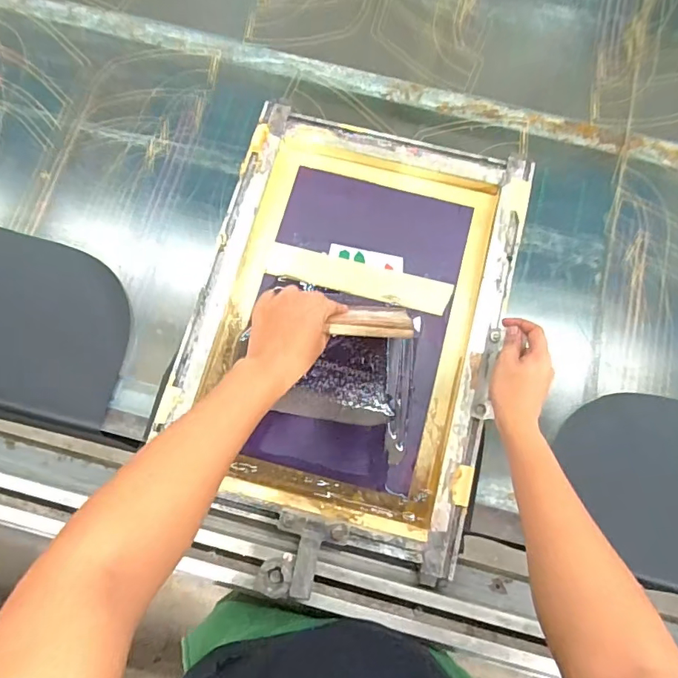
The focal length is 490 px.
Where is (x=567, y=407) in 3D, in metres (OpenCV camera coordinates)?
(0.305, 0.092, 0.650)

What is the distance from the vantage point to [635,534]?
0.682m

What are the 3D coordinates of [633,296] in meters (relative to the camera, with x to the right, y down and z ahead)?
(0.408, -0.059, 0.675)

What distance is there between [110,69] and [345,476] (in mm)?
686

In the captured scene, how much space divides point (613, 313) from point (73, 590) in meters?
0.682

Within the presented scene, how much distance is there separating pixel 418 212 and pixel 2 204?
0.590 m

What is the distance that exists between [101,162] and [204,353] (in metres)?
0.327

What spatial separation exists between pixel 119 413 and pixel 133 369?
0.062 m

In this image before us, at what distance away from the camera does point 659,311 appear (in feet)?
2.197

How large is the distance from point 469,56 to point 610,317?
1.458ft

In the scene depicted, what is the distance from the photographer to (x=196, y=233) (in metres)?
0.697

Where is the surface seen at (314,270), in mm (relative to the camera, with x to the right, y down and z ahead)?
(-34, -96, 678)

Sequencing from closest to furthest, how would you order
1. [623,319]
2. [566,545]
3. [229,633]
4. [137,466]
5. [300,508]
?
[137,466] → [566,545] → [229,633] → [300,508] → [623,319]

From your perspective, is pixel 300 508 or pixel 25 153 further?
pixel 25 153

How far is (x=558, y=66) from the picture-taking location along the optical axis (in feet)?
2.484

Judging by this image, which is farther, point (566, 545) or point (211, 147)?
point (211, 147)

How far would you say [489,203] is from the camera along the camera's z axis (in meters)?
0.671

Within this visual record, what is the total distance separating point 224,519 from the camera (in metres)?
0.581

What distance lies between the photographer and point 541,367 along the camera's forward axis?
549 millimetres

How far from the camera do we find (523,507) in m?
0.476

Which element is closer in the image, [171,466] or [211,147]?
[171,466]

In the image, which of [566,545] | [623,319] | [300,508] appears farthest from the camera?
[623,319]

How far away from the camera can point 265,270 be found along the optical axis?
0.674 metres
